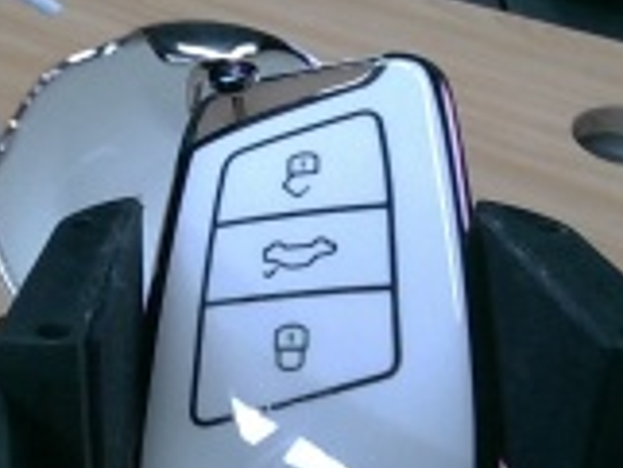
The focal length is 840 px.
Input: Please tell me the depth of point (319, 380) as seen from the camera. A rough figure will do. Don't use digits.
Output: nine centimetres
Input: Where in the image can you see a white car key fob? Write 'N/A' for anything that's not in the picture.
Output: (311, 338)
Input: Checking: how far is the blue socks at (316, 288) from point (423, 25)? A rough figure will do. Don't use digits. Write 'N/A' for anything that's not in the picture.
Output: N/A
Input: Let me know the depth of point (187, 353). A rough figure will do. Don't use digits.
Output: ten centimetres
